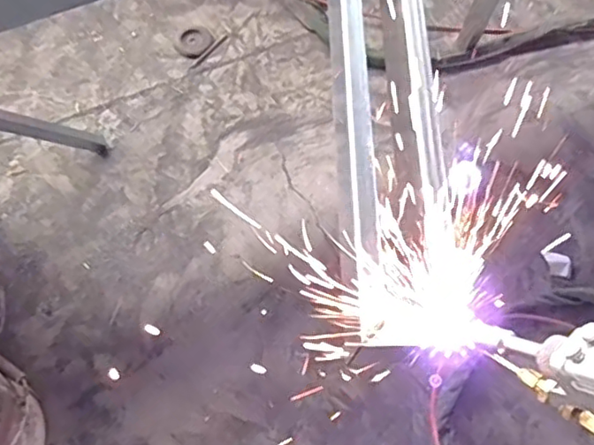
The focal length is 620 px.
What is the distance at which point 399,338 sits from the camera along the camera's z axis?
1.478 ft

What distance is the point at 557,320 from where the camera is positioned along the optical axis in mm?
1309

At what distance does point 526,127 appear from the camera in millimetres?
1476

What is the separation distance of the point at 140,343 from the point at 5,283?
1.019 ft

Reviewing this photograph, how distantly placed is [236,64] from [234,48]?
0.049 meters

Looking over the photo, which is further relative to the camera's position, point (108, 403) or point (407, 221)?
point (108, 403)

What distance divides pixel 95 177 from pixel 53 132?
0.144 meters

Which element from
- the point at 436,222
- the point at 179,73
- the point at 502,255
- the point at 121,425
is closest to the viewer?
the point at 436,222

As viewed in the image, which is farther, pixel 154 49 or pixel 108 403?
pixel 154 49

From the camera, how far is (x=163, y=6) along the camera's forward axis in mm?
1563

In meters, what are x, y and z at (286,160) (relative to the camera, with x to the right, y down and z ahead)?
(-0.023, -0.144, 1.425)

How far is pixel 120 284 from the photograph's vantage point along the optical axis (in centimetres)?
130.5

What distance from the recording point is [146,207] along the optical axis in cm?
136.2

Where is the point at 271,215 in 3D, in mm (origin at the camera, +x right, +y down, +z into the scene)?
(-56, -15, 1381)

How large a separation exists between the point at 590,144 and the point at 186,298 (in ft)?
3.386

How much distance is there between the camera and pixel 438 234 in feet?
1.583

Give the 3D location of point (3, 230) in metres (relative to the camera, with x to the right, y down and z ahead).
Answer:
(-0.629, 0.018, 1.321)

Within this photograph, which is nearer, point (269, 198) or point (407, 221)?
point (407, 221)

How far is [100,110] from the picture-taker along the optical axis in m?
1.439

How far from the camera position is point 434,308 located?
450mm

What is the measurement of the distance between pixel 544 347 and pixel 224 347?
38.66 inches

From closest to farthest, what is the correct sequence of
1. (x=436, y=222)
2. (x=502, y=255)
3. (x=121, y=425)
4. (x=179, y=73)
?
(x=436, y=222)
(x=121, y=425)
(x=502, y=255)
(x=179, y=73)

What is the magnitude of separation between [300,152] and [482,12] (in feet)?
1.990
